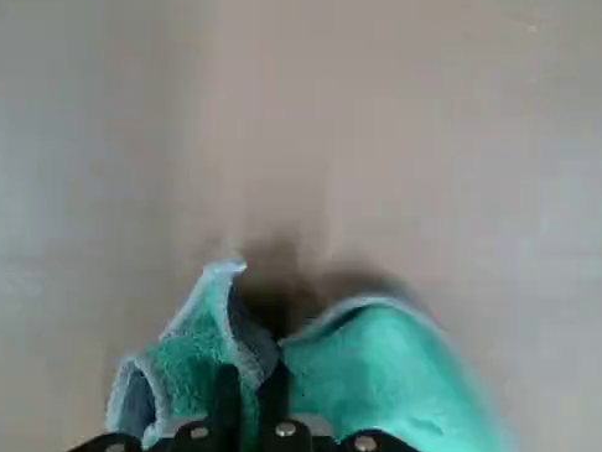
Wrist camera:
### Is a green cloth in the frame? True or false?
True.

